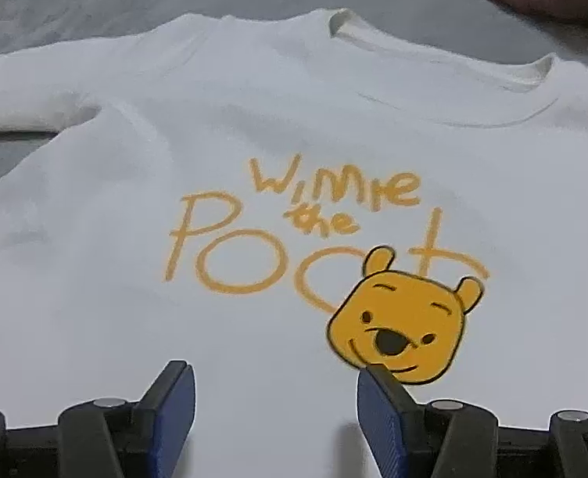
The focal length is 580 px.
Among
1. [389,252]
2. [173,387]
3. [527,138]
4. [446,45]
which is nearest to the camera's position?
[173,387]

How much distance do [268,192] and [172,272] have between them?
5.8 cm

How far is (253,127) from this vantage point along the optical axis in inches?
11.59

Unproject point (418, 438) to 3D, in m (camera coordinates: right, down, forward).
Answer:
(0.022, 0.035, 0.096)

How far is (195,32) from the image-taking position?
373mm

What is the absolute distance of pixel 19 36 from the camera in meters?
0.406

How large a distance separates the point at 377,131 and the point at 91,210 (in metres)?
0.145

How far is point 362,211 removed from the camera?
0.248 meters

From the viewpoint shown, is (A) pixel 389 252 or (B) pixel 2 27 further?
(B) pixel 2 27

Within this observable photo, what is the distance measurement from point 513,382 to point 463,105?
6.68 inches

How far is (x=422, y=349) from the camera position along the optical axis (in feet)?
0.651

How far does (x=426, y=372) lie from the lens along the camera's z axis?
0.627 ft

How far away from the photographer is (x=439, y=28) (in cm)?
38.1

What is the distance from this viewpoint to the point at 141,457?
0.293ft

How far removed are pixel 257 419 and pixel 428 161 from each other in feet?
0.489

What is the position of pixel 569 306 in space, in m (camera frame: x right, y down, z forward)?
(0.105, 0.026, 0.204)

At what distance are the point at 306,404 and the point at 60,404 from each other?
0.087 meters

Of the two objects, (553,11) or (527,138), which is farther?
(553,11)

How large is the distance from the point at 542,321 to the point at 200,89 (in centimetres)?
22.2

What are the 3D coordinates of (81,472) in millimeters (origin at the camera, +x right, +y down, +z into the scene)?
(-29, 32, 71)

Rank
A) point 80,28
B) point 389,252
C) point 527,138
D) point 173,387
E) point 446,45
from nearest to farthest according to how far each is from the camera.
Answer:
point 173,387
point 389,252
point 527,138
point 446,45
point 80,28

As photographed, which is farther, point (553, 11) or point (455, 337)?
point (553, 11)

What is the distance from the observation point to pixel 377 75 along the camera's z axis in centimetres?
32.7
